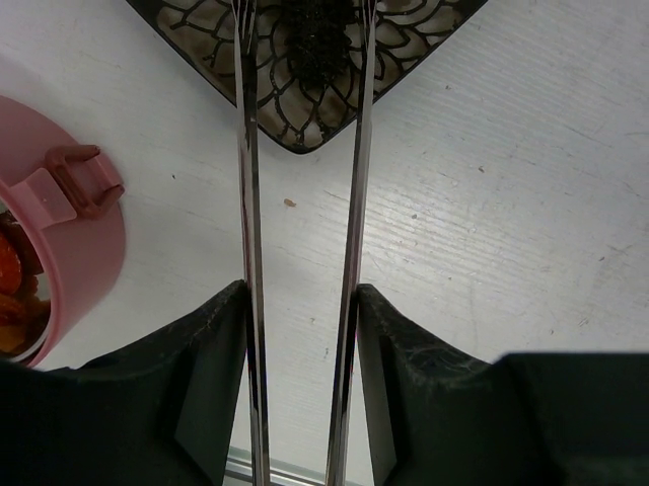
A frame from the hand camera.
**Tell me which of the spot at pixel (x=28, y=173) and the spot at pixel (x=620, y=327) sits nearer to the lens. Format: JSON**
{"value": "spot at pixel (x=28, y=173)"}

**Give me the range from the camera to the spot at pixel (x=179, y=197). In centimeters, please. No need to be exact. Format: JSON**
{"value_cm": 23}

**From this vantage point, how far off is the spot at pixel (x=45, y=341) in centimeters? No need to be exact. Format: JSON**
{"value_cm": 20}

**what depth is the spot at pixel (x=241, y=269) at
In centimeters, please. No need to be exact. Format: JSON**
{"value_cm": 25}

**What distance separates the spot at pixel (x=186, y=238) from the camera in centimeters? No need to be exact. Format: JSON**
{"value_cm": 24}

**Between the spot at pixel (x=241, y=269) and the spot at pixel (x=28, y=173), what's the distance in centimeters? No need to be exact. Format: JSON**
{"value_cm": 12}

